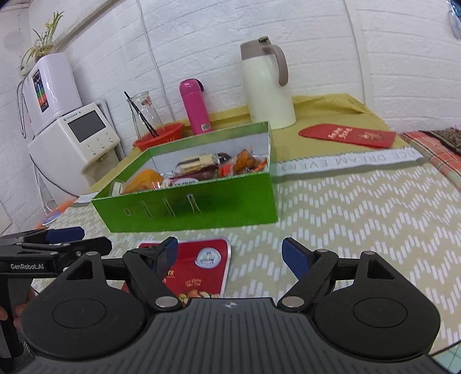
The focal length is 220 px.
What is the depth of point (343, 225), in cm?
21.1
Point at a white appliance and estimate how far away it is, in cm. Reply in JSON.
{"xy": [83, 135], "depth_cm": 64.7}
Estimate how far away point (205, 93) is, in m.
0.671
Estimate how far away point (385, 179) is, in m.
0.250
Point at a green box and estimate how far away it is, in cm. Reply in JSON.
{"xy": [187, 213], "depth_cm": 26.1}
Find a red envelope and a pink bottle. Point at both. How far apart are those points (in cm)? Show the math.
Red envelope: pixel (347, 134), depth ≈ 40.9 cm
Pink bottle: pixel (194, 106), depth ≈ 61.6 cm
Gap in the image plane ≈ 38.6 cm
Depth gap = 61.6 - 40.9 = 20.7 cm
Total distance = √(gap in the image plane² + depth gap²) = √(38.6² + 20.7²) = 43.8 cm
